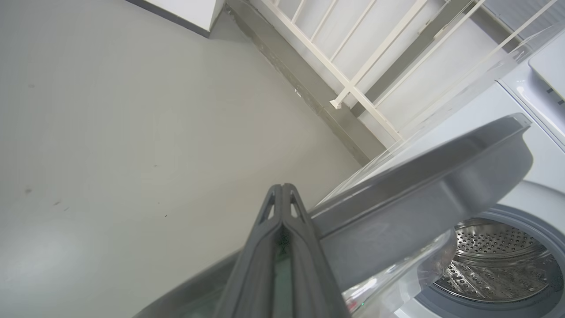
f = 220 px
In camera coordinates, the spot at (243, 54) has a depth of 50.0 inches.
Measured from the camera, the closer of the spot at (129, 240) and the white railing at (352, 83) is the spot at (129, 240).
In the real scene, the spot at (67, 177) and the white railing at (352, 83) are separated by 50.2 inches, point to point.
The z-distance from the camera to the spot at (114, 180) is 25.3 inches.
